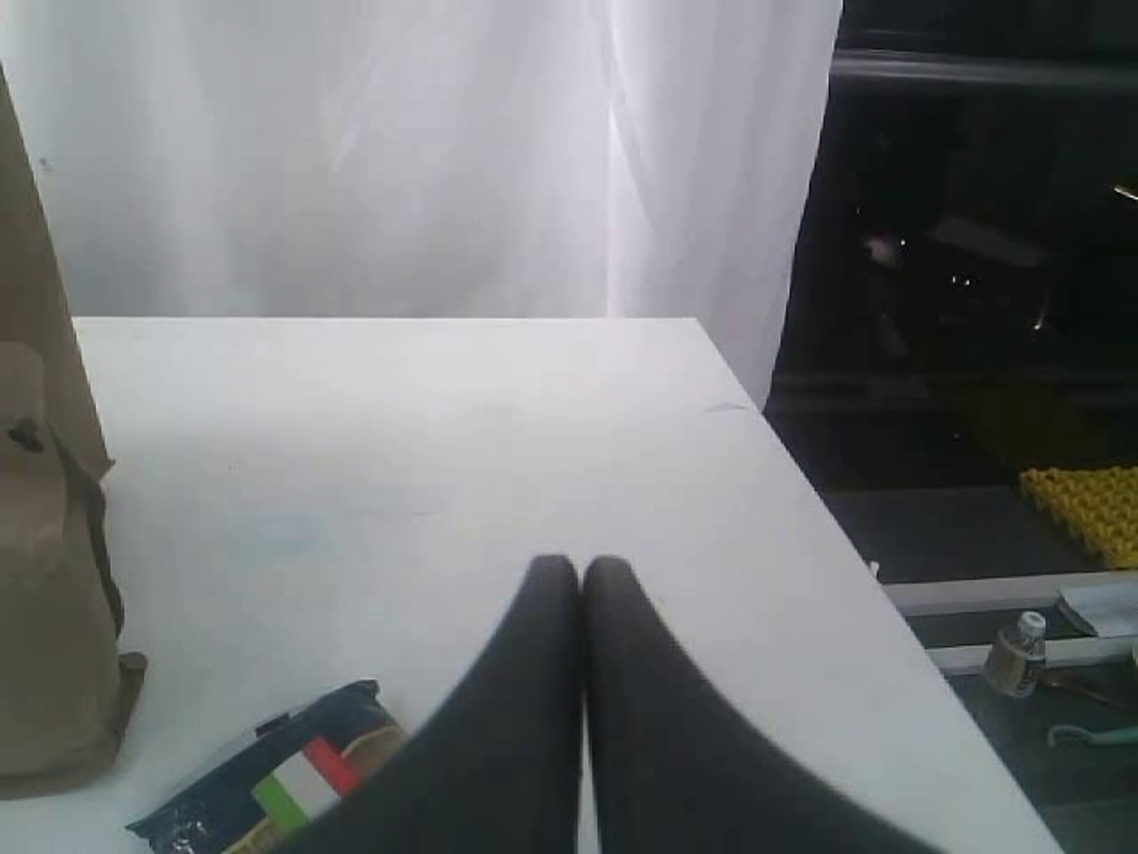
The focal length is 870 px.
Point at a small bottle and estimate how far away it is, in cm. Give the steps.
Position in the image: (1017, 659)
Opposite edges: (1000, 693), (1039, 615)
Size in pixels = √((1039 − 1000)² + (693 − 615)²) = 87 px
Physical size ≈ 10.9 cm
Distance = focal length × physical size / size in pixels = 870 × 10.9 / 87 = 109.0 cm
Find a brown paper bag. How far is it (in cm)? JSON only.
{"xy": [68, 692], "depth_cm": 32.7}
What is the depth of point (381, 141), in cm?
74.9
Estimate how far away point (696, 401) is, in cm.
64.2
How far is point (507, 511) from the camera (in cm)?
50.4
